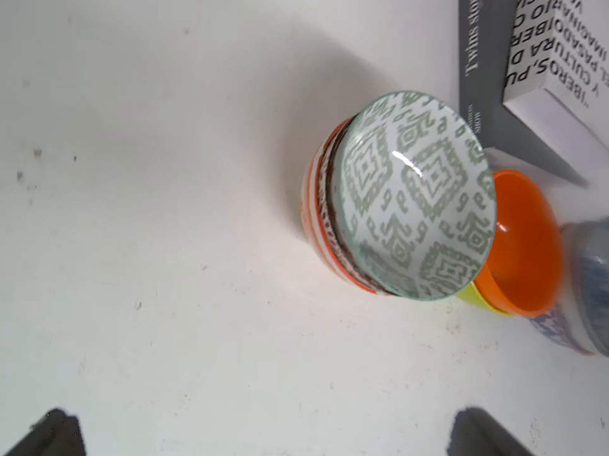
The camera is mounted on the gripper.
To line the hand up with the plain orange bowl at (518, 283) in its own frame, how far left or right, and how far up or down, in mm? Right by 215 millimetres, then down by 145 millimetres.
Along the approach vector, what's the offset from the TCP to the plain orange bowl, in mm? 230 millimetres.
